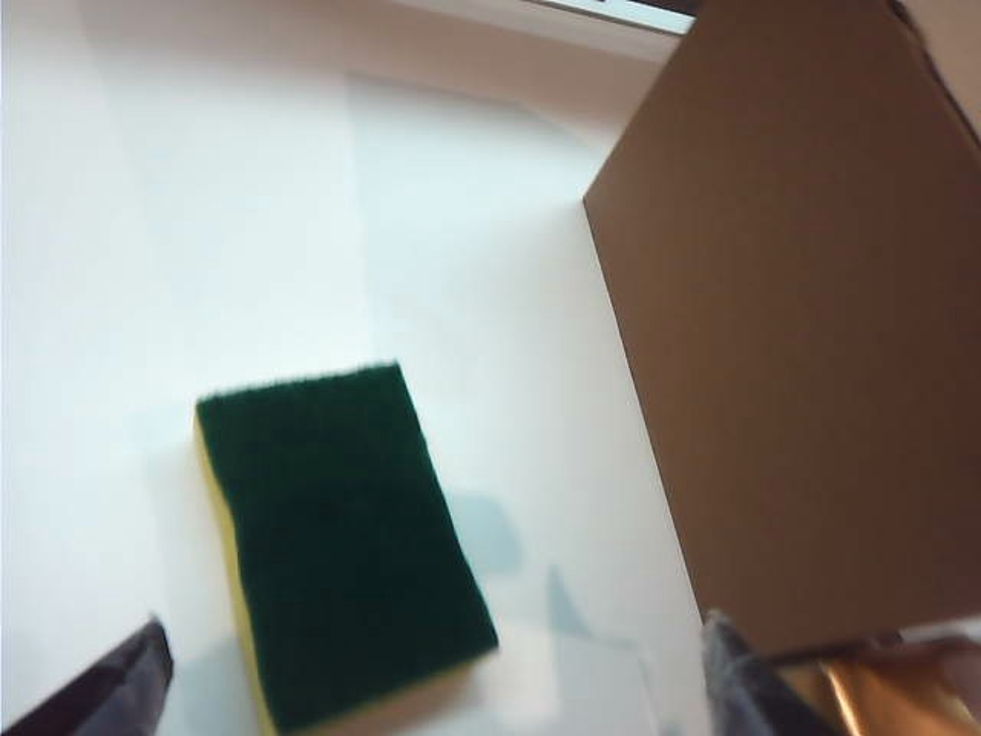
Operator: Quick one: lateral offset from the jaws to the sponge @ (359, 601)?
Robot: 1.4 inches to the left
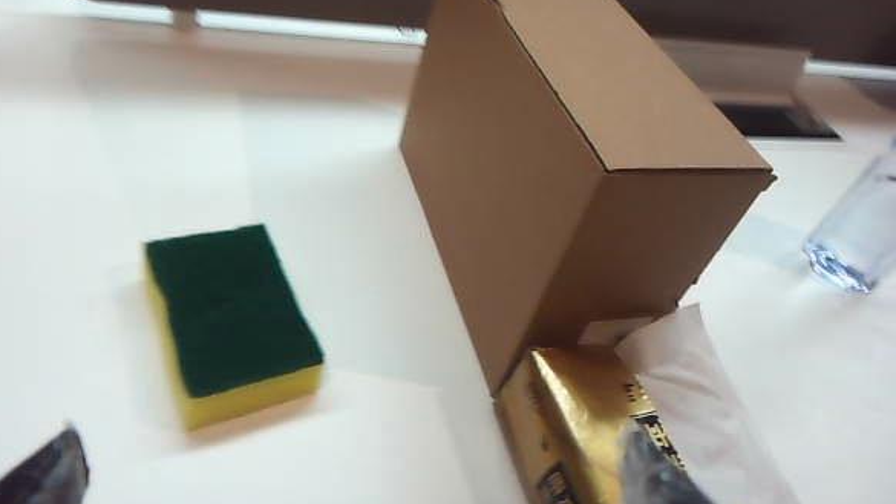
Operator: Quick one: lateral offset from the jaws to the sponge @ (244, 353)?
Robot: 3.2 inches to the left
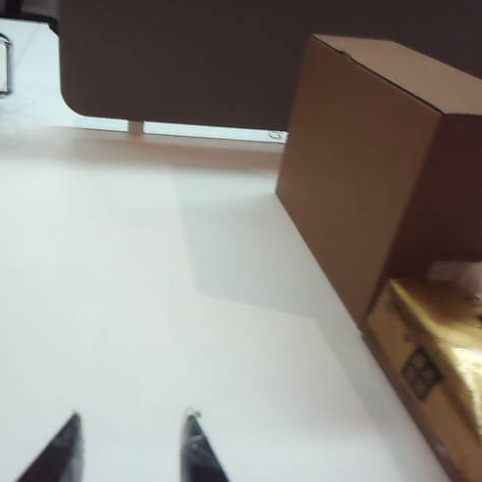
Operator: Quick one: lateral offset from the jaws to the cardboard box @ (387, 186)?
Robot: 6.1 inches to the right
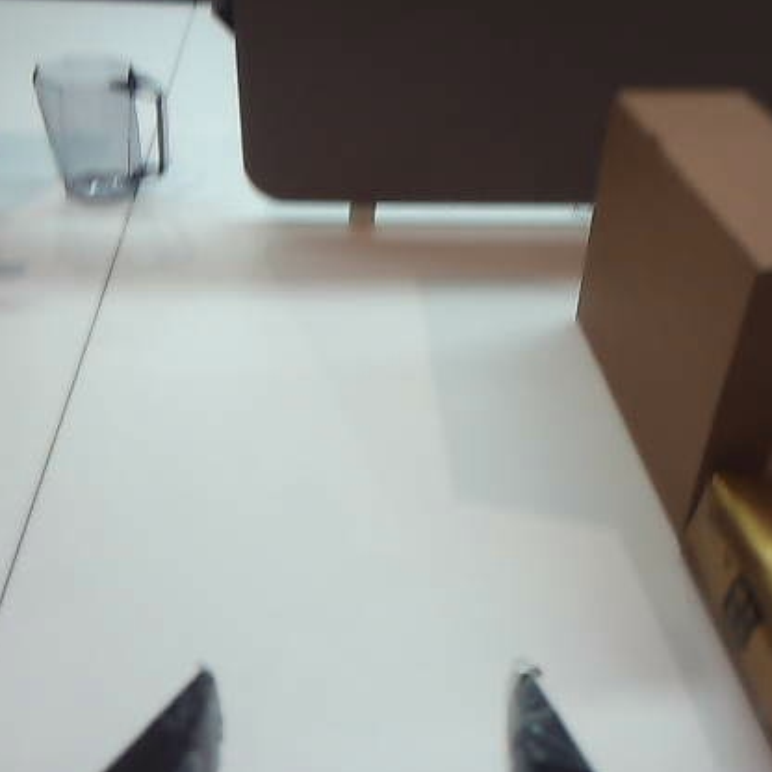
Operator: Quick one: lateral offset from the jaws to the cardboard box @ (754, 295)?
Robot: 5.8 inches to the right
